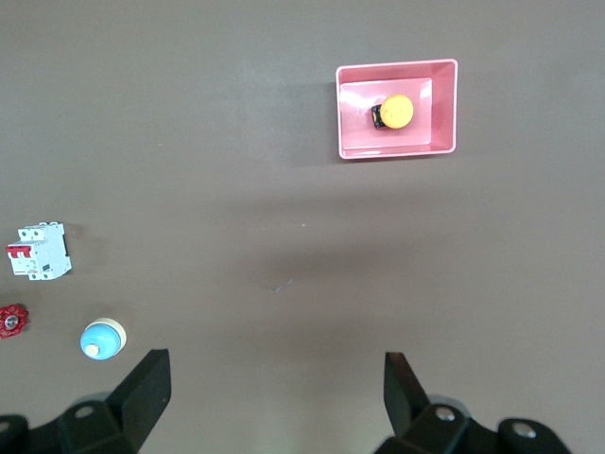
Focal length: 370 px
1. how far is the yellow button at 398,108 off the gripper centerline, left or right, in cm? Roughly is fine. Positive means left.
-12
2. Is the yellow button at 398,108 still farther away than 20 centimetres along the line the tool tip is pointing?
Yes
